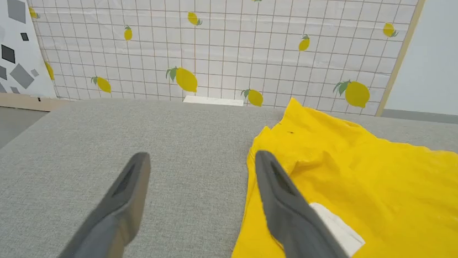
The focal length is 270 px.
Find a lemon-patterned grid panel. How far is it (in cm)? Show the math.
Position in the image: (216, 23)
Endpoints: (38, 32), (408, 32)
Apparent size = 408 − 38 = 370 px
Actual size ≈ 124.6 cm
Depth = focal length × actual size ÷ apparent size = 270 × 124.6 ÷ 370 = 90.9 cm
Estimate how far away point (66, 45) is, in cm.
100.9
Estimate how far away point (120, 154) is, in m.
0.351
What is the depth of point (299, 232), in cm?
7.2
